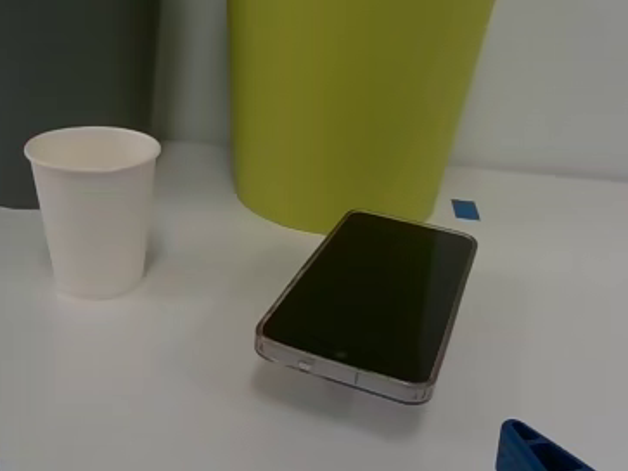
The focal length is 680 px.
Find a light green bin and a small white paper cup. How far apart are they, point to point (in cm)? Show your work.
Light green bin: pixel (358, 28), depth ≈ 40.5 cm
Small white paper cup: pixel (96, 201), depth ≈ 35.0 cm
Offset across the image ≈ 18.0 cm
Depth offset = 40.5 - 35.0 = 5.5 cm
Straight-line distance = sqrt(offset across the image^2 + depth offset^2) = sqrt(18.0^2 + 5.5^2) = 18.8 cm
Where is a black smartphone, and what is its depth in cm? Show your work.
Position in the image: (379, 305)
Edges: (297, 275), (452, 324)
Span in the image = sqrt((452 - 297)^2 + (324 - 275)^2) = 163 px
Physical span ≈ 7.8 cm
Distance from the camera = focal length * physical span / span in the image = 680 * 7.8 / 163 = 32.5 cm
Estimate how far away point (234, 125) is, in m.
0.50
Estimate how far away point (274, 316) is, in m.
0.31
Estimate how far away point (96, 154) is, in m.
0.40
